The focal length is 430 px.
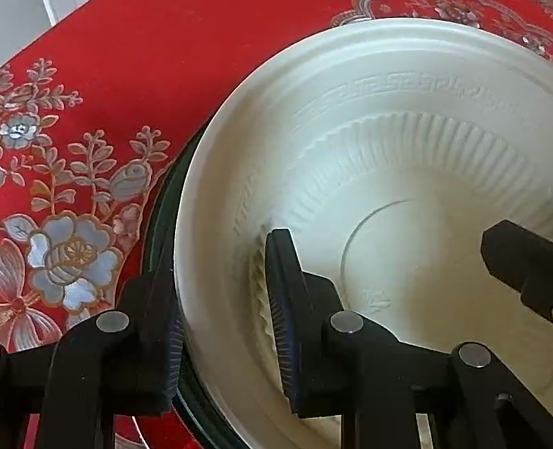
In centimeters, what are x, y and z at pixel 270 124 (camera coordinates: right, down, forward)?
(-0.2, -3.0, 12.5)

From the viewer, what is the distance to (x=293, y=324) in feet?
0.285

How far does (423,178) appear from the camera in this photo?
15.4 cm

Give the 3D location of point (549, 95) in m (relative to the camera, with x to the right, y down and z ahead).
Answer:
(0.099, -0.040, 0.126)

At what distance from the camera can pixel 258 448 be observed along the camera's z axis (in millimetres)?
82

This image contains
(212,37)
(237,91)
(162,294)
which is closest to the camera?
(162,294)

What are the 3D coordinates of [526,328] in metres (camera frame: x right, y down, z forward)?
(0.092, 0.042, 0.135)

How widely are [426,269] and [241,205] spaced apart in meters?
0.075

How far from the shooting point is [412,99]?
14.5cm

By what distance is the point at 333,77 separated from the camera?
132mm

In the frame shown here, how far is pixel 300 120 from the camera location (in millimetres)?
134

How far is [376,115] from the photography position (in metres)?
0.147

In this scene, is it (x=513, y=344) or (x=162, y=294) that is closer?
(x=162, y=294)

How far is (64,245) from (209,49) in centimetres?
16.0

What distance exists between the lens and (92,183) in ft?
0.701

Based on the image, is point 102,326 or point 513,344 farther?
point 513,344

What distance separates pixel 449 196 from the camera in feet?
0.505

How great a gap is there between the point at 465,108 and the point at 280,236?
0.087m

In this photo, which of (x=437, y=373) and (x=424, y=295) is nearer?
(x=437, y=373)

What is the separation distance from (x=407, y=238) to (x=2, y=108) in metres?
0.244

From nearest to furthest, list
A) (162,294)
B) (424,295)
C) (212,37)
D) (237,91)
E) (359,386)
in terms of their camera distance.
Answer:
(359,386)
(162,294)
(237,91)
(424,295)
(212,37)

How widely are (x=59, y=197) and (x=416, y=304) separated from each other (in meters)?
0.180

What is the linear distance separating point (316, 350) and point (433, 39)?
0.110m
